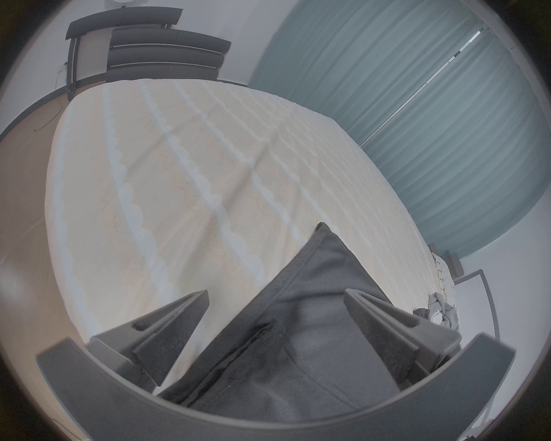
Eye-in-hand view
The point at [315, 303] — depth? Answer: Approx. 15.3 cm.
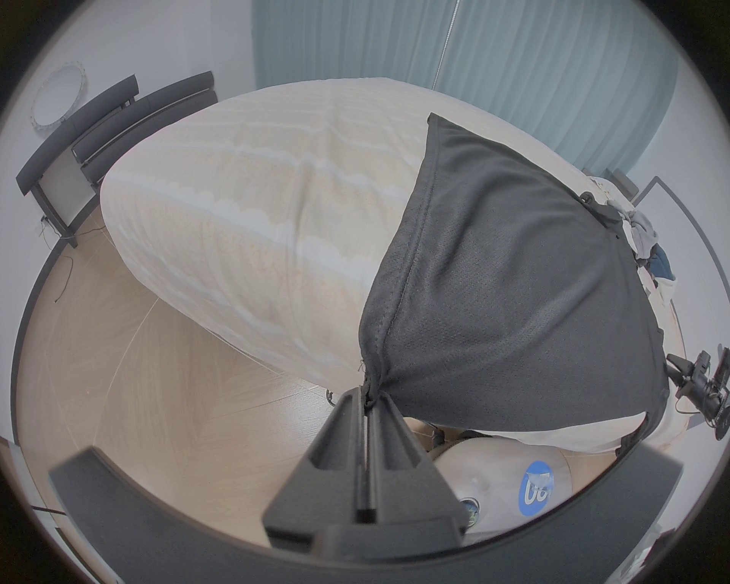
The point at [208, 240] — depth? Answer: Approx. 11.5 cm.
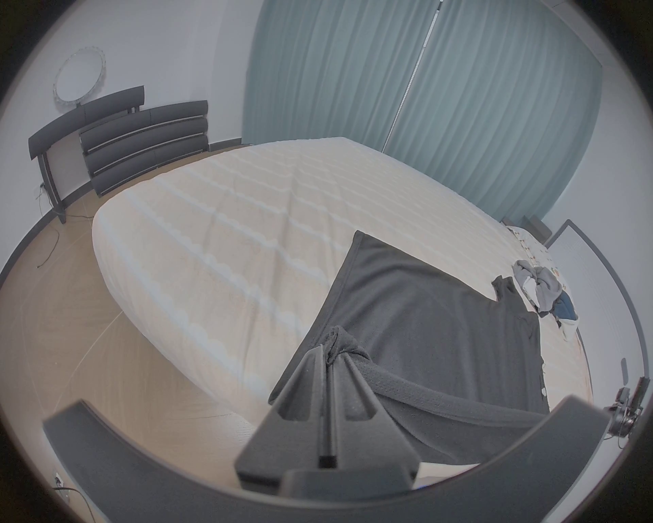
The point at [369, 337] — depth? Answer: Approx. 19.7 cm.
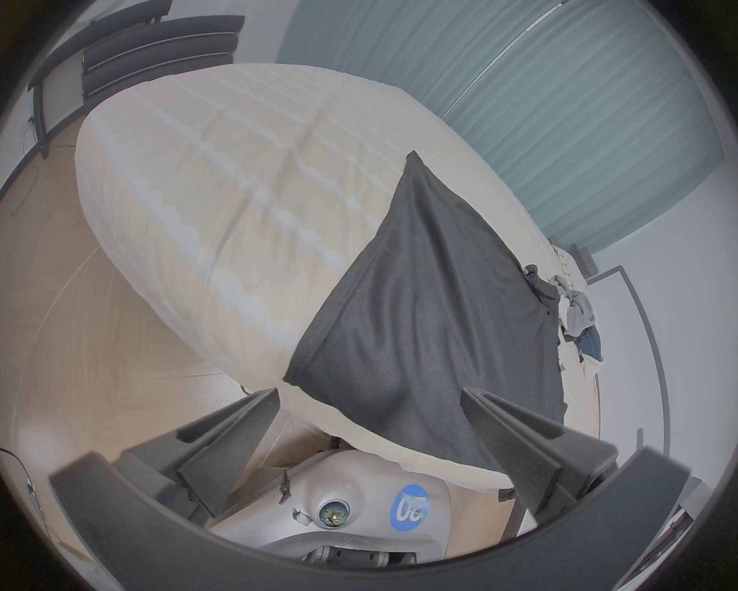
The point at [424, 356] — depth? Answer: Approx. 17.7 cm.
